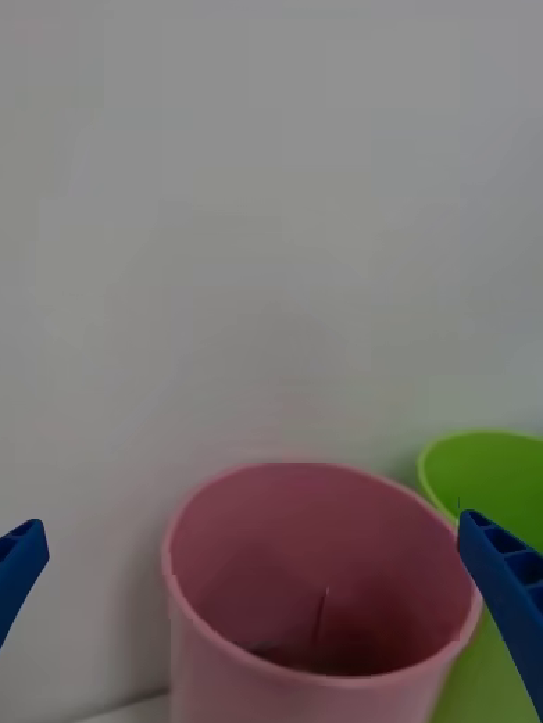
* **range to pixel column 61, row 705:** 0.388 m
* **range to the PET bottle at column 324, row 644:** 0.414 m
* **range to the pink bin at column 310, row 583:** 0.392 m
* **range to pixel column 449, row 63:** 0.326 m
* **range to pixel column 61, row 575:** 0.348 m
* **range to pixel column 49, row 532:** 0.334 m
